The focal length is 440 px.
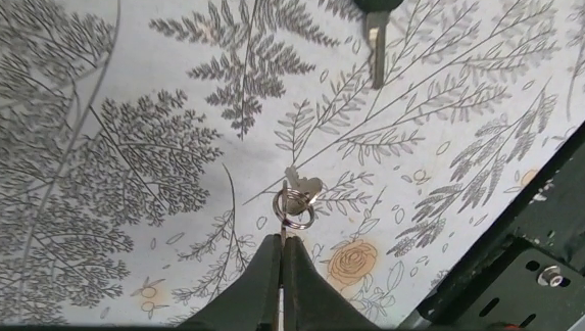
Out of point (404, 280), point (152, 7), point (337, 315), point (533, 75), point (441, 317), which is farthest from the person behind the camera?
point (441, 317)

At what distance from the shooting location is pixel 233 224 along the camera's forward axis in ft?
0.649

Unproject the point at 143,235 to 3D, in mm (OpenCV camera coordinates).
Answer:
(-65, 31, 189)

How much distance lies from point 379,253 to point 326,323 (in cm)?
16.0

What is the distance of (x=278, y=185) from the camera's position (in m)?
0.194

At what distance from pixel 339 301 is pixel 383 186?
127 millimetres

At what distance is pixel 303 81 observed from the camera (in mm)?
175

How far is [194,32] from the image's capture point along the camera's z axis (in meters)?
0.157

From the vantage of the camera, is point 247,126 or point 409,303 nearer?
point 247,126

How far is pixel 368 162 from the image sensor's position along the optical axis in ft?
0.658

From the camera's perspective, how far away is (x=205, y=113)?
17.1 cm

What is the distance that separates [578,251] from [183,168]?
0.790 ft

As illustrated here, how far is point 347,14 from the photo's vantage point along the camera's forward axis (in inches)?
6.57

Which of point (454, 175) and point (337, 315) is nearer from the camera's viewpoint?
point (337, 315)

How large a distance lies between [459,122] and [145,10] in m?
0.141

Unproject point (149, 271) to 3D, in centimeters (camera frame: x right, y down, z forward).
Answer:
(-6.6, 4.9, 19.9)

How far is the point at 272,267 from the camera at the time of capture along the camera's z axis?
0.358 feet
